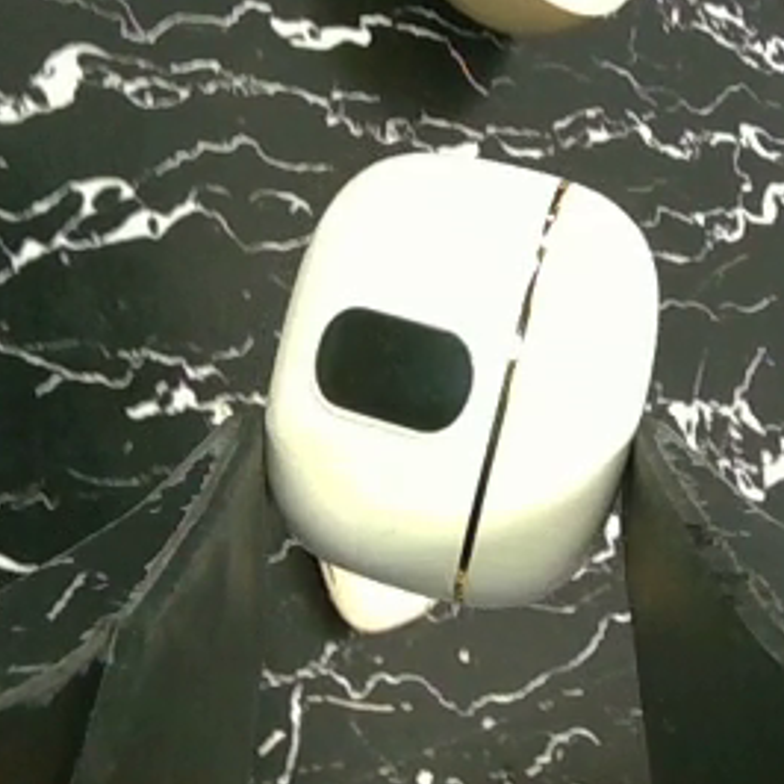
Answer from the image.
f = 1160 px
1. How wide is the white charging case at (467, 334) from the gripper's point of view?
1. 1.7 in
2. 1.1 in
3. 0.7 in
1
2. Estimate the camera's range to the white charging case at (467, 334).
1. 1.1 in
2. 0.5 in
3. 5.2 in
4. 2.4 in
3
